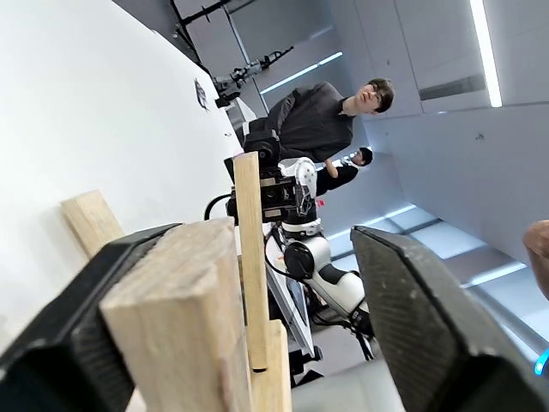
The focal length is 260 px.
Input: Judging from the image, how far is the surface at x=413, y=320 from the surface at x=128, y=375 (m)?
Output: 0.067 m.
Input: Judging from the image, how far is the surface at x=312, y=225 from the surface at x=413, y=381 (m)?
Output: 0.440 m.
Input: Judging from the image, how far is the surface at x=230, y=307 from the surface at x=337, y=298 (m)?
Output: 0.459 m.
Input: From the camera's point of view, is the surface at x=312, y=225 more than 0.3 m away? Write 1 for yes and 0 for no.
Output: 1
